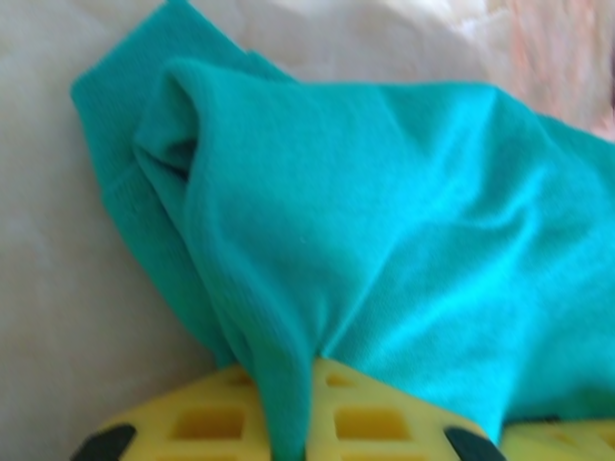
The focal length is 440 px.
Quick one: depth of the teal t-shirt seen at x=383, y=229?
104 mm
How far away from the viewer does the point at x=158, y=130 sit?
73 mm
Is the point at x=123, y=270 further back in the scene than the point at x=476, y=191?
nope
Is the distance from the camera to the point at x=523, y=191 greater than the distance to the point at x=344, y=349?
yep
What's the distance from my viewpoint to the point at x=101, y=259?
73 mm
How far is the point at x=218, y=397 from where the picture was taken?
73 mm
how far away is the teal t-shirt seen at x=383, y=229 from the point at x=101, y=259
62 mm
